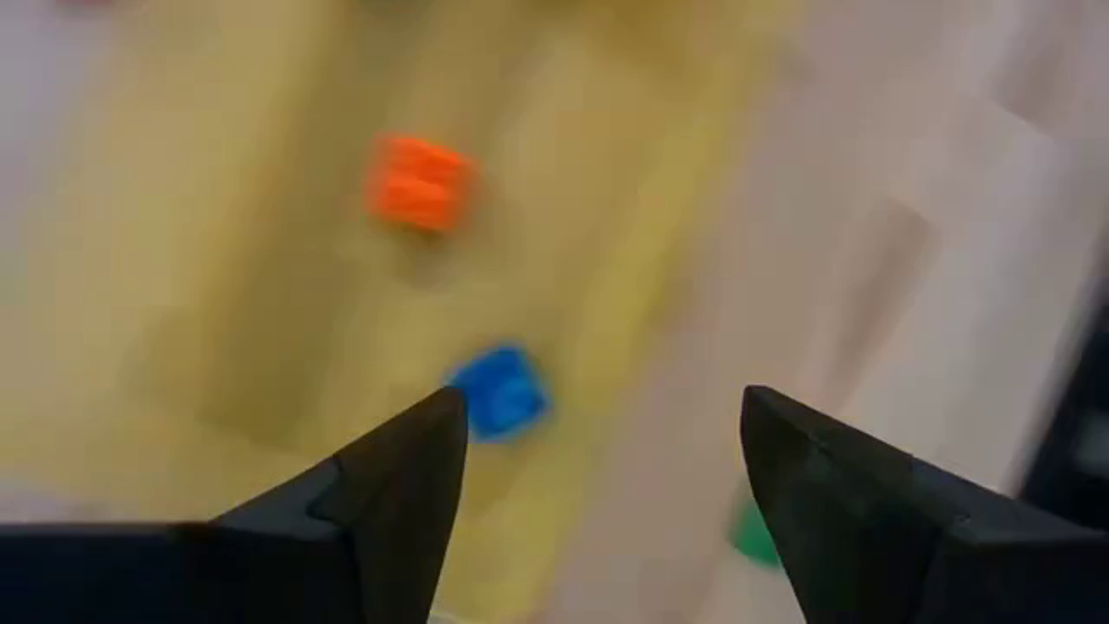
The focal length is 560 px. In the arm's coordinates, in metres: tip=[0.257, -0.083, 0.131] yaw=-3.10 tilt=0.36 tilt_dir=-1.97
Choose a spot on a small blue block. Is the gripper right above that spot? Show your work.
Small blue block: pixel (498, 380)
Where the gripper would land: (530, 352)
Error right in the picture ≈ -0.015 m
Error up in the picture ≈ -0.008 m
Picture right, in the arm's axes = (cos(yaw), sin(yaw)) = (cos(-3.10), sin(-3.10)) = (-0.999, -0.042)
Picture up, in the arm's axes = (-sin(yaw), cos(yaw)) = (0.042, -0.999)
Move = error right × picture right + error up × picture up = -0.015 × (-0.999, -0.042) + (-0.008) × (0.042, -0.999) = (0.015, 0.009) m
Goal = tip + move = (0.257, -0.083) + (0.015, 0.009) = (0.272, -0.074) m
Distance to move = √(0.015² + 0.009²) = 0.017 m
Lined up (within 0.02 m)? 0.017 < 0.02, so yes
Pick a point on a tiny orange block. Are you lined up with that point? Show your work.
Tiny orange block: pixel (418, 188)
Where the gripper would land: (530, 352)
Error right in the picture ≈ -0.046 m
Error up in the picture ≈ 0.067 m
Picture right, in the arm's axes = (cos(yaw), sin(yaw)) = (cos(-3.10), sin(-3.10)) = (-0.999, -0.042)
Picture up, in the arm's axes = (-sin(yaw), cos(yaw)) = (0.042, -0.999)
Move = error right × picture right + error up × picture up = -0.046 × (-0.999, -0.042) + 0.067 × (0.042, -0.999) = (0.049, -0.065) m
Goal = tip + move = (0.257, -0.083) + (0.049, -0.065) = (0.306, -0.148) m
Distance to move = √(0.049² + (-0.065)²) = 0.081 m
Lined up (within 0.02 m)? 0.081 ≥ 0.02, so no
